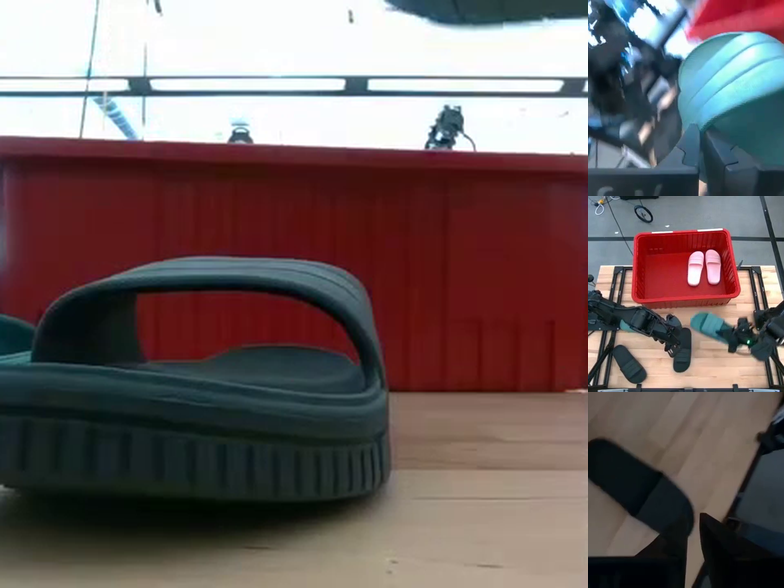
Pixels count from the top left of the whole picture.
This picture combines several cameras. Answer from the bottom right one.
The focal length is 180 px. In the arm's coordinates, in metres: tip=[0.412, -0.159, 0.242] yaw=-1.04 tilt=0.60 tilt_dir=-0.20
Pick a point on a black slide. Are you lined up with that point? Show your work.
Black slide: at (632, 490)
Where the gripper would land if it went straight down: (632, 512)
Error right in the image ≈ 0.001 m
Error up in the image ≈ 0.038 m
Image right, in the arm's axes = (cos(yaw), sin(yaw)) = (cos(-1.04), sin(-1.04)) = (0.506, -0.862)
Image up, in the arm's axes = (-sin(yaw), cos(yaw)) = (0.862, 0.506)
Move = error right * image right + error up * image up = 0.001 * (0.506, -0.862) + 0.038 * (0.862, 0.506) = (0.033, 0.018) m
New position = tip + move = (0.412, -0.159) + (0.033, 0.018) = (0.445, -0.141) m
Length of the move = sqrt(0.033^2 + 0.018^2) = 0.038 m
Lined up (within 0.02 m)? 0.038 >= 0.02, so no
